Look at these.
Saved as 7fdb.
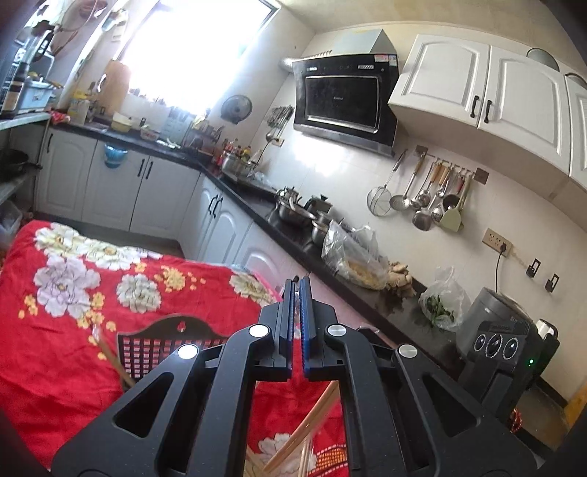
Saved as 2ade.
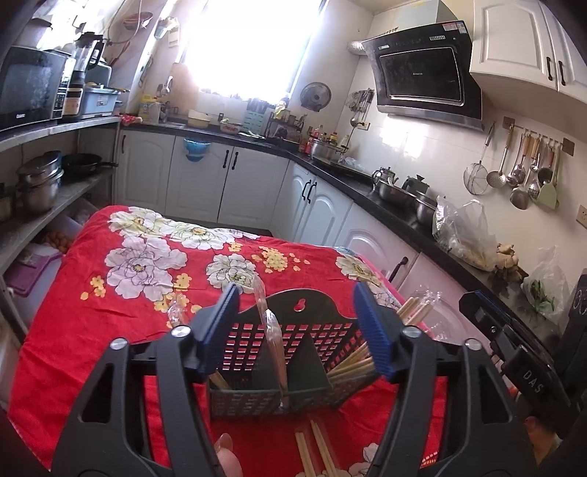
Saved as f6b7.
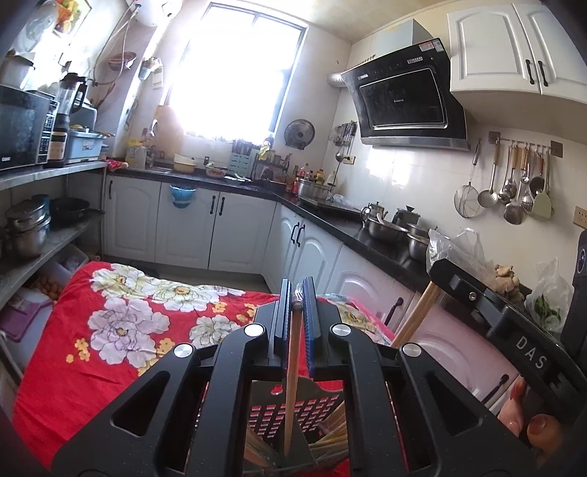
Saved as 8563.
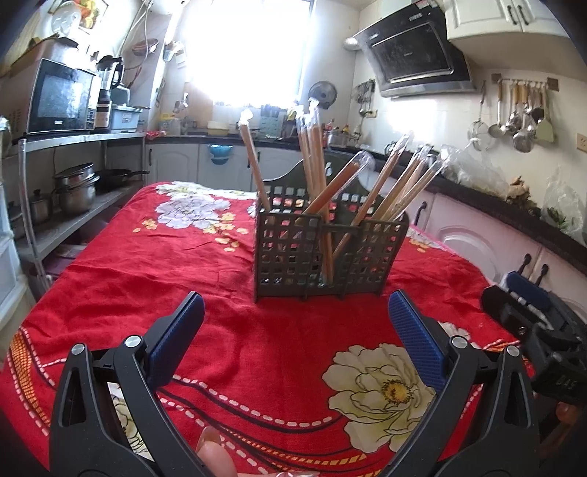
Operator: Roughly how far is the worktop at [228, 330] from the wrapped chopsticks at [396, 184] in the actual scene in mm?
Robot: 247
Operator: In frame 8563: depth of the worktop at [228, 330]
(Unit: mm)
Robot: 193
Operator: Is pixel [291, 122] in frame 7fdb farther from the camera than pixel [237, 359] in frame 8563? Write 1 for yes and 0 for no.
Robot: 1
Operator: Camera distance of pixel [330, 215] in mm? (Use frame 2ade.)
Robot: 1047
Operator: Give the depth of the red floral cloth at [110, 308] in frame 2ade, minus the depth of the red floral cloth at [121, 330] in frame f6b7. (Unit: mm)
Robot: -43
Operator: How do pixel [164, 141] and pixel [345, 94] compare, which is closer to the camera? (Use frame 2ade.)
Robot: pixel [164, 141]
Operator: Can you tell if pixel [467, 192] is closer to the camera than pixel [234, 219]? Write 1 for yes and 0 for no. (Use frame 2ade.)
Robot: 1
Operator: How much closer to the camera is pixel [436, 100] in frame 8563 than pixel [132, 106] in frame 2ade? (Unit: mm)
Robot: 224
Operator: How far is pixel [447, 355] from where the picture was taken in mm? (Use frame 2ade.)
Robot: 62
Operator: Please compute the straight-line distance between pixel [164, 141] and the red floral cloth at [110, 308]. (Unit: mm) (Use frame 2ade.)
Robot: 1329
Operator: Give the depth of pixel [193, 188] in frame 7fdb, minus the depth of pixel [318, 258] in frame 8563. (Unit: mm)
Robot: 1282
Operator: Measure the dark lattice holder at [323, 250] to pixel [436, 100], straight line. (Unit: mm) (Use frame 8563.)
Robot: 1469
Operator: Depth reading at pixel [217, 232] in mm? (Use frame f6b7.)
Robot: 1507
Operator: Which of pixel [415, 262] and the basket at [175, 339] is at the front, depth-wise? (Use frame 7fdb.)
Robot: basket at [175, 339]
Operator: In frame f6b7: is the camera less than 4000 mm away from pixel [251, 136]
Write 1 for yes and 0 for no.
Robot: 1
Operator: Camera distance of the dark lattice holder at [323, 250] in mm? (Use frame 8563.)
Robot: 242
